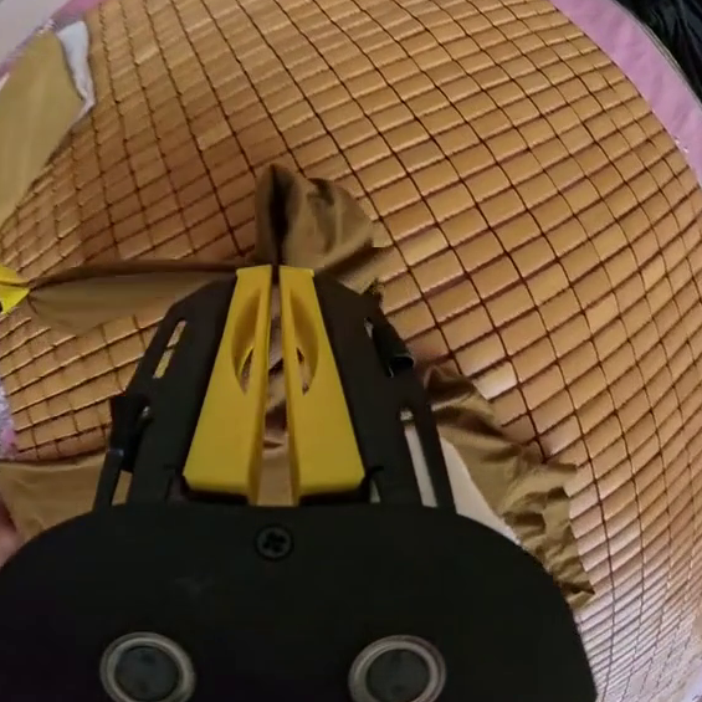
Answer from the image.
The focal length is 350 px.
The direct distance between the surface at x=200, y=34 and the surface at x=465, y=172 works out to 347 mm.
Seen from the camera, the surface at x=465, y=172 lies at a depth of 257 mm.
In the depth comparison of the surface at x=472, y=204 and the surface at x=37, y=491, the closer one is the surface at x=472, y=204.
